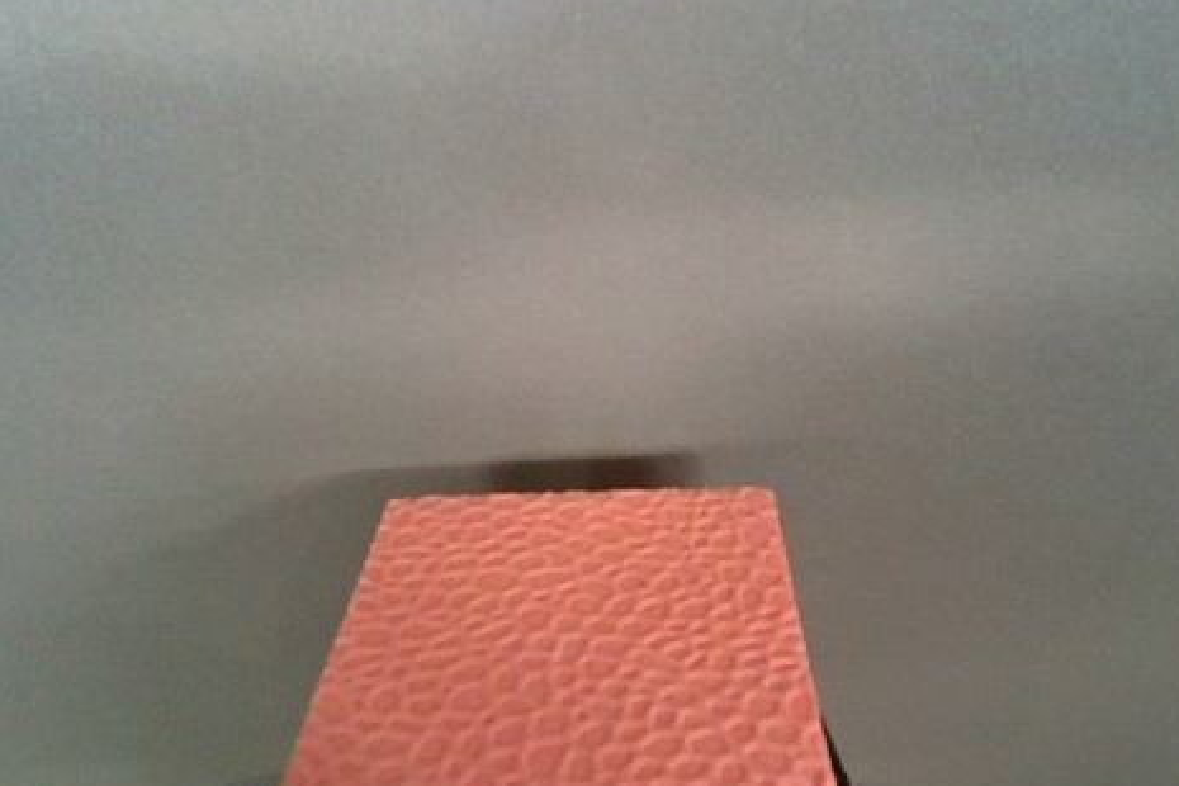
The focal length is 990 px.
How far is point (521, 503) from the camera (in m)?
0.147
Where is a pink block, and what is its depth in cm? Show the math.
Pixel: (561, 777)
Endpoints: (300, 737), (822, 737)
Span in pixels = 822 − 300 = 522 px
Actual span ≈ 5.8 cm
Distance from the camera = focal length × actual span ÷ span in pixels = 990 × 5.8 ÷ 522 = 11.0 cm
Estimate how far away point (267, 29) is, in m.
0.138
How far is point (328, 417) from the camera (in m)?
0.162
